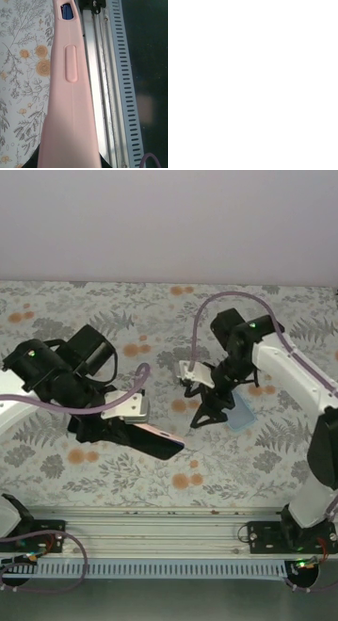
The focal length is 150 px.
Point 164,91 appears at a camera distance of 411 millimetres.
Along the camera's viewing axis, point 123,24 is 413 millimetres out.
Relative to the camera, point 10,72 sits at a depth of 312 millimetres.
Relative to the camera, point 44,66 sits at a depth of 336 millimetres.
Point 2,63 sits 310 millimetres from the camera.
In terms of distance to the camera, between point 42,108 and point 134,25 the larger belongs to point 134,25.
